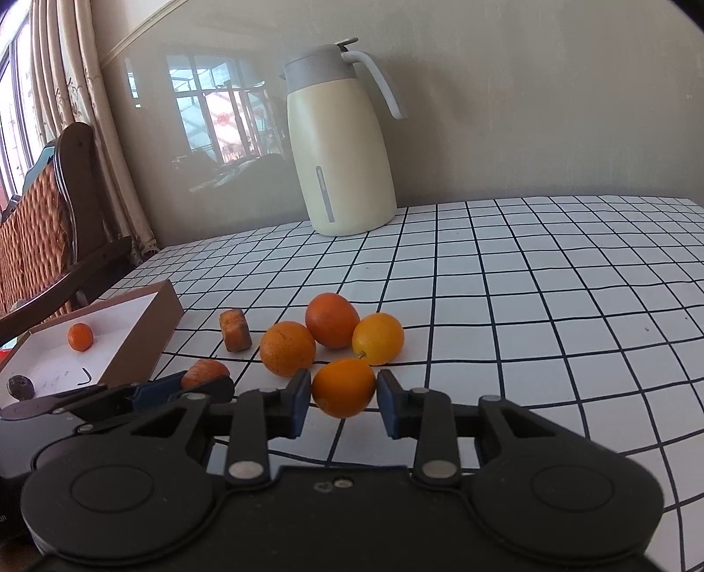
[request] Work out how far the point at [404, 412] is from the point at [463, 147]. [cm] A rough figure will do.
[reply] 49cm
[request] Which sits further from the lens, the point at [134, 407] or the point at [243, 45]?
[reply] the point at [243, 45]
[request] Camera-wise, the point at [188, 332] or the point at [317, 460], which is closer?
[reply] the point at [317, 460]
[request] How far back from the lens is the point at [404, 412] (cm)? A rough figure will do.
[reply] 9cm
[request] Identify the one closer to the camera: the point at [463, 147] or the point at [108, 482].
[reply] the point at [108, 482]
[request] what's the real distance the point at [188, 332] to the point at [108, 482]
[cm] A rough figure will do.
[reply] 30cm
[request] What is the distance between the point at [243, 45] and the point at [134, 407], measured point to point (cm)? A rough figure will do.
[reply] 60cm
